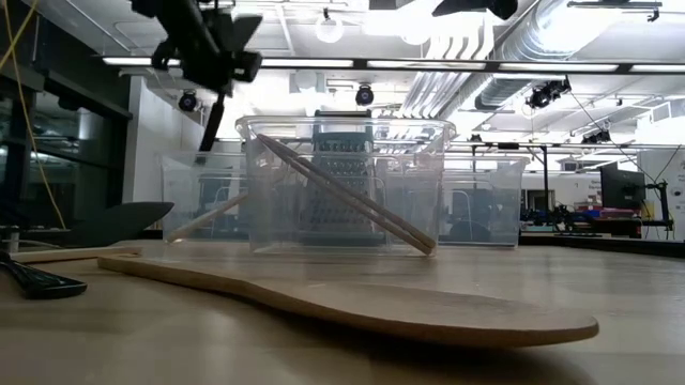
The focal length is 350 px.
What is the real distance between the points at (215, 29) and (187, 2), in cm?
6.9
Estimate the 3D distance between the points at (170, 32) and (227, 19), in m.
0.106
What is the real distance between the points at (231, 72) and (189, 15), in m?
0.091
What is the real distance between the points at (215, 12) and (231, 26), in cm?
3.0
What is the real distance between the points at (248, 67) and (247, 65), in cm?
0.3
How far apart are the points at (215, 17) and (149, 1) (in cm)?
12.4
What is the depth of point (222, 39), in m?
0.552
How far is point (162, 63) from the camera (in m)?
0.563
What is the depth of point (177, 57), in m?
0.578
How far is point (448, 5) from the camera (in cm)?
47.2
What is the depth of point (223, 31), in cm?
55.3
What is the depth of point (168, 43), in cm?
51.2
